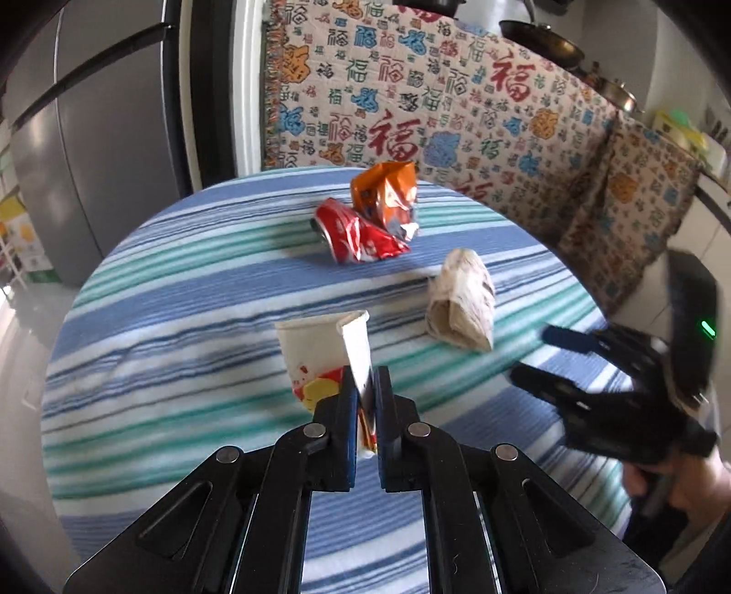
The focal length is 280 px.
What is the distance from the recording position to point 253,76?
0.36 metres

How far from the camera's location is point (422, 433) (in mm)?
76

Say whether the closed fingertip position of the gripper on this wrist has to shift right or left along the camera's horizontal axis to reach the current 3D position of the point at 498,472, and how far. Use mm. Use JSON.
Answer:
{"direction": "right", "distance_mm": 35}

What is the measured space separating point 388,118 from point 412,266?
1.325 ft

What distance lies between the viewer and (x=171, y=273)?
22.1 centimetres

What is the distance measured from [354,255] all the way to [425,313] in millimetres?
77

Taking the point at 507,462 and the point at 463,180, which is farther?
the point at 463,180

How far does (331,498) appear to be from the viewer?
0.428 ft

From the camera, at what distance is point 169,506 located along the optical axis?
0.134 feet

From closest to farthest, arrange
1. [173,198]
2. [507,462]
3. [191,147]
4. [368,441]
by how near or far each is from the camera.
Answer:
[507,462]
[368,441]
[191,147]
[173,198]

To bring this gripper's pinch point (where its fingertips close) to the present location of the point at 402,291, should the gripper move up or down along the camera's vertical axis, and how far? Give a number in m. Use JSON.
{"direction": "up", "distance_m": 0.046}

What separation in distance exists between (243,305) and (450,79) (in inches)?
22.26

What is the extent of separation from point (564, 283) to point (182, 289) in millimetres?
434

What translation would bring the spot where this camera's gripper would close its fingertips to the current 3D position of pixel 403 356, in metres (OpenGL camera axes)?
(0.029, -0.003, -0.071)

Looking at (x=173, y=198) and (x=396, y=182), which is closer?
(x=396, y=182)

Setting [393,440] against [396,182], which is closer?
[393,440]

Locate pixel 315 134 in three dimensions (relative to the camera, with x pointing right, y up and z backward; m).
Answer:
(-0.101, 0.351, -0.499)

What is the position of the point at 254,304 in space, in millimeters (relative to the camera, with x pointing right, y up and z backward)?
(-87, -1, -213)

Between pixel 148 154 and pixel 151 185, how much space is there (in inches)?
3.13

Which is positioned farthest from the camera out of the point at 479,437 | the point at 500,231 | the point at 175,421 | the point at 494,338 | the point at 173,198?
the point at 173,198

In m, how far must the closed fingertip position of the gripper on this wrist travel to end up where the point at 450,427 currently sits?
0.08

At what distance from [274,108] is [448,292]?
0.51 metres

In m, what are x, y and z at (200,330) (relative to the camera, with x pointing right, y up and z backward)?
(-0.125, -0.020, -0.188)

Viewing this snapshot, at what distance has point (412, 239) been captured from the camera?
11.84 inches

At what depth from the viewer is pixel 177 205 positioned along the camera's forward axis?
29.8 cm

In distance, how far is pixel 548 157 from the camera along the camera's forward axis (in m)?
0.54

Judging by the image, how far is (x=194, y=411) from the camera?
0.488 ft
